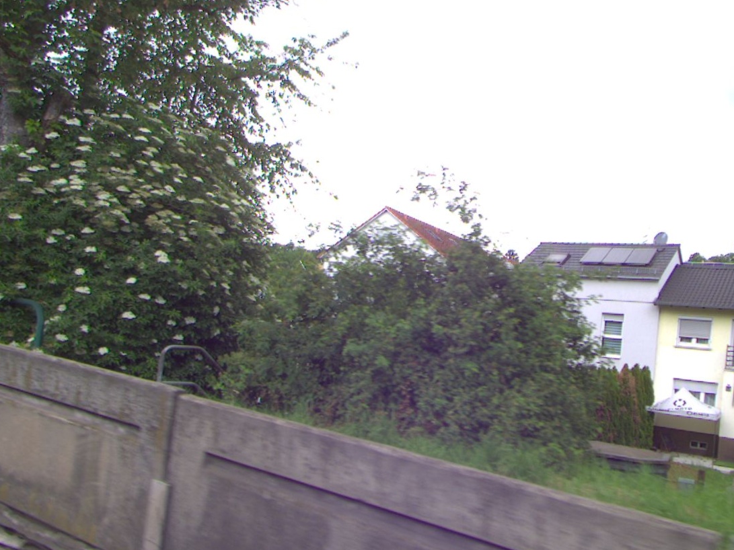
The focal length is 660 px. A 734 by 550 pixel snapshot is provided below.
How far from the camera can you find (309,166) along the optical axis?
17178 mm

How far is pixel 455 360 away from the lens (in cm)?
584

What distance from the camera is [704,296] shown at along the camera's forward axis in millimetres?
29383

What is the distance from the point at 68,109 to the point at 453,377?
720 centimetres

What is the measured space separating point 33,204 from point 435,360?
5626mm

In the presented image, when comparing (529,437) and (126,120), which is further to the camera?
(126,120)

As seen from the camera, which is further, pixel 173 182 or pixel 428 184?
pixel 173 182

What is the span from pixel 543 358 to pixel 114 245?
583cm

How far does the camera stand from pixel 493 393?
5.97 m

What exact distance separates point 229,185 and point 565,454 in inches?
328

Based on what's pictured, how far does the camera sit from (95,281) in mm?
9033

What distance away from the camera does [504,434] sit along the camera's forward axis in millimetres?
5408

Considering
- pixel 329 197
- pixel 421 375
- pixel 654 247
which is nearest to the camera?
pixel 421 375

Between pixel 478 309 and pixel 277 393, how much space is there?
287cm

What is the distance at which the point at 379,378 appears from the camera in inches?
259

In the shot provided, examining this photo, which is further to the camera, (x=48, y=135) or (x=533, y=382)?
(x=48, y=135)

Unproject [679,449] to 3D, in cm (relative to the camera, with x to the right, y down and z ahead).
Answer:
(1439, 769, 2885)

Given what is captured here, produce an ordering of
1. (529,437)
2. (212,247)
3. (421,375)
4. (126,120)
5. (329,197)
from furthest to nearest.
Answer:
1. (329,197)
2. (126,120)
3. (212,247)
4. (421,375)
5. (529,437)

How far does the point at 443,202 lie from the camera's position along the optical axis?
6.45m

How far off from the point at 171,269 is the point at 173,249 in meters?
0.32

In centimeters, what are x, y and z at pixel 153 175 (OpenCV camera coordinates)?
(-276, -123, 911)

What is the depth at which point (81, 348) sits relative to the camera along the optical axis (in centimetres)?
848

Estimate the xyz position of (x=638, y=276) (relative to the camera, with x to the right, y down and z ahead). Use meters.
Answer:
(12.98, 0.04, 30.77)
